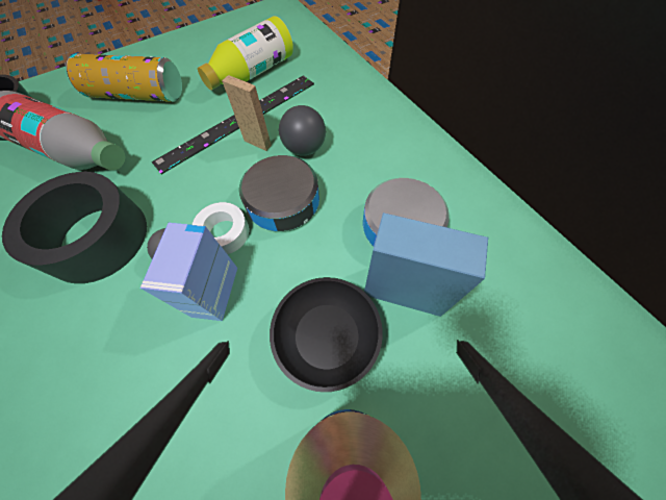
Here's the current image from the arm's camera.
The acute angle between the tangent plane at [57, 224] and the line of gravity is 0 deg.
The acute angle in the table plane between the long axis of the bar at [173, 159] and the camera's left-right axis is 42 deg.
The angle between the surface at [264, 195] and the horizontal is 0 deg.
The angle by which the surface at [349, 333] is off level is 0 deg.
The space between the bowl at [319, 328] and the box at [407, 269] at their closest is 0.2 inches.
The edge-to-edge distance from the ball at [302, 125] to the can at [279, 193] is 0.6 inches.
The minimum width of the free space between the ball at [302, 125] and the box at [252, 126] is 0.6 inches.
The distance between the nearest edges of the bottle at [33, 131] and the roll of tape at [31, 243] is 0.9 inches.
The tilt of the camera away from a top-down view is 27 deg.
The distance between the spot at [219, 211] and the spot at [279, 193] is 2.8 inches.
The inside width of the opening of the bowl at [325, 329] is 3.5 inches.
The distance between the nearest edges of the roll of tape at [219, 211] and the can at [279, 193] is 0.2 inches.
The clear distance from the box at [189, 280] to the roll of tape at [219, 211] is 0.5 inches.
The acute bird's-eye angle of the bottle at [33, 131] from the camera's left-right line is 25 deg.
